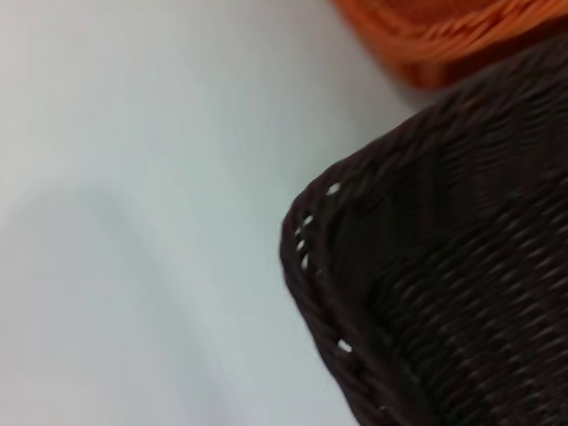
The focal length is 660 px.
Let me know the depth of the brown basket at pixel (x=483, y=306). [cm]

Estimated at 31.3cm.

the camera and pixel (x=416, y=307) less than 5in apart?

nope

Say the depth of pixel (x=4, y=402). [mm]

About 319mm from the camera.

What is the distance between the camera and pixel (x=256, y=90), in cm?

Around 36.4cm.

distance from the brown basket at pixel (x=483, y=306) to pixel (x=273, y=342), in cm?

Around 10.1cm, point to point.

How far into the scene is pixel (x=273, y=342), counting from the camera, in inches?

Somewhere near 12.6in.

